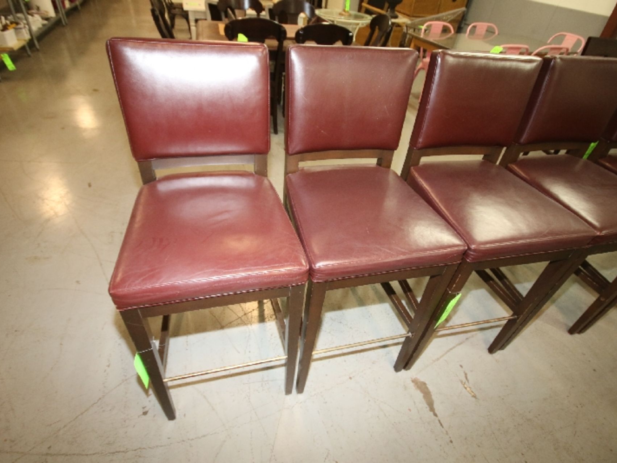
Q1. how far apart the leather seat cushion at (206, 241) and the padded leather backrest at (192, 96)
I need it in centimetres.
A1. 44.4 centimetres.

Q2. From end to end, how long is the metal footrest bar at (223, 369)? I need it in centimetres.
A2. 36.7 centimetres.

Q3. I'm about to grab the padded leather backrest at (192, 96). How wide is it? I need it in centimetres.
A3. 45.9 centimetres.

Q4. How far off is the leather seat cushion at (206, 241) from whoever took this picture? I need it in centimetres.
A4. 100.4 centimetres.

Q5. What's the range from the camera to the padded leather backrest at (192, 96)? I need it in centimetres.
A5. 113.2 centimetres.

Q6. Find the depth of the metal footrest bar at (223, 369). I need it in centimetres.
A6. 112.4 centimetres.

